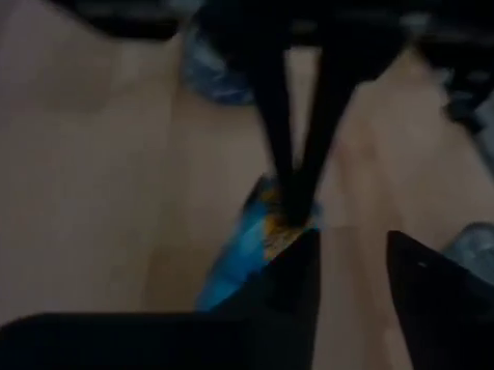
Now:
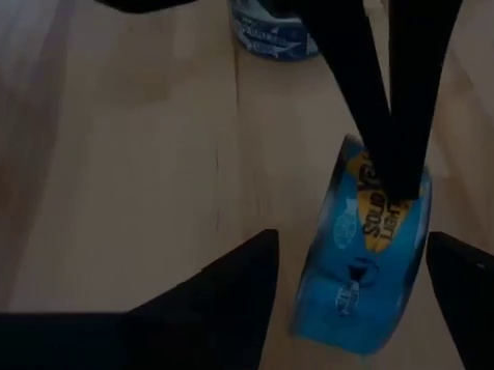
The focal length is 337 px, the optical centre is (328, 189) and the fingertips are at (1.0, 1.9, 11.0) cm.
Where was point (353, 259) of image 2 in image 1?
[252, 265]
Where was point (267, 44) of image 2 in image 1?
[208, 85]
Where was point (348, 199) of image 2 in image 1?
[257, 221]
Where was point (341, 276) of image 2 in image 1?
[240, 278]
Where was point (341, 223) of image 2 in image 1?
[248, 238]
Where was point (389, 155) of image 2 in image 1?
[291, 191]
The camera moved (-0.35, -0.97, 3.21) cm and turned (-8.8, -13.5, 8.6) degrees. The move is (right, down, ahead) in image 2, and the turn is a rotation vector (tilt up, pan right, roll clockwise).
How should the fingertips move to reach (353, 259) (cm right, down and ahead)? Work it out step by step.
In image 1: (252, 265)
Lens distortion: small
Without the rotation = (252, 265) rotated by (8.8, 13.5, -8.6) degrees = (341, 215)
Shift in y = 215 − 259 = -44 px
Pixels from centre = 215 − 189 = 26 px
Depth = (focal length × move down − pixels from centre × move ahead) ÷ shift = (337 × (-0.97) − 26 × 3.21) ÷ (-44) = (-326.89 − 83.46) ÷ (-44) = -410.35 ÷ (-44) = 9.3 cm
Right of the camera = (x − centre x) × depth ÷ focal length = (353 − 328) × 9.3 ÷ 337 = 0.7 cm
Down from the camera = (y − centre y) × depth ÷ focal length = (259 − 189) × 9.3 ÷ 337 = 1.9 cm
From the fingertips = (right, down, depth) − fingertips = (0.7, 1.9, 9.3) − (1.0, 1.9, 11.0) = (-0.3, 0.0, -1.7) cm
Would the fingertips close on that exact spot? yes
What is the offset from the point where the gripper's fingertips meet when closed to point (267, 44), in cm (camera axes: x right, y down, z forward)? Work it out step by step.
In image 1: (208, 85)
Lens distortion: small
Without the rotation = (208, 85) rotated by (8.8, 13.5, -8.6) degrees = (270, 47)
Shift in x = 270 − 267 = 3 px, too small to triangulate
Depth by eye ≈ 24.6 cm
Right of the camera = (x − centre x) × depth ÷ focal length = (267 − 328) × 24.6 ÷ 337 = -4.5 cm
Down from the camera = (y − centre y) × depth ÷ focal length = (44 − 189) × 24.6 ÷ 337 = -10.6 cm
From the fingertips = (right, down, depth) − fingertips = (-4.5, -10.6, 24.6) − (1.0, 1.9, 11.0) = (-5.5, -12.5, 13.6) cm
Would the fingertips close on that exact spot? no
